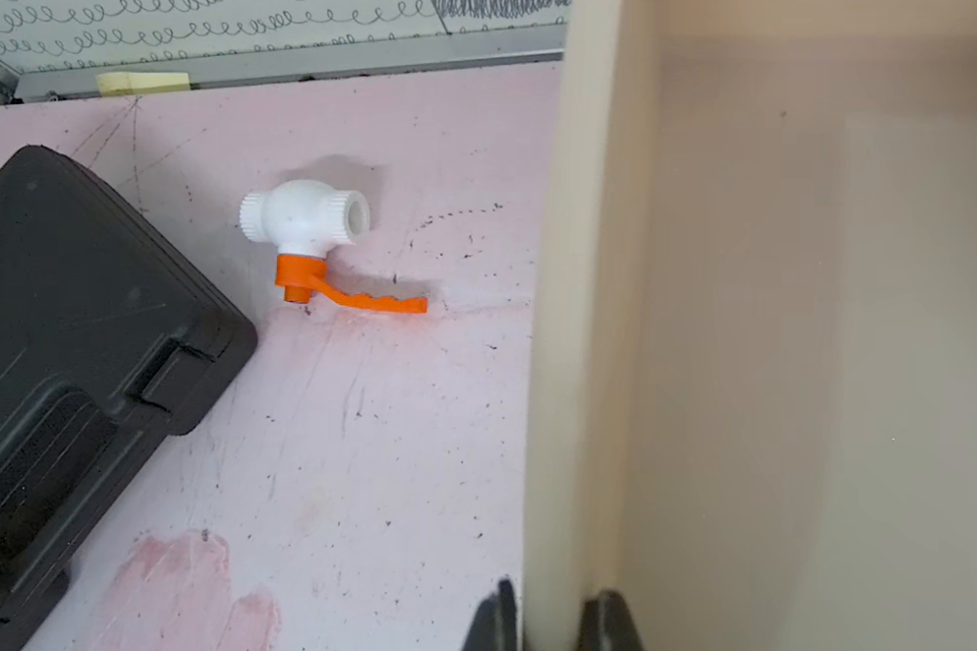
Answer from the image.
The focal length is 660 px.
(1) A gripper heading camera-right to come level with the orange handle halts here. Which error is this, stopped short or overshot?
Solution: Overshot
(2) Moving the orange handle away from the photo's centre by pushing: which side is the pusher on, right or left?
Solution: Right
(3) In a left-to-right scan of the image, is the black case at <53, 344> met before or after the midpoint?
Solution: Before
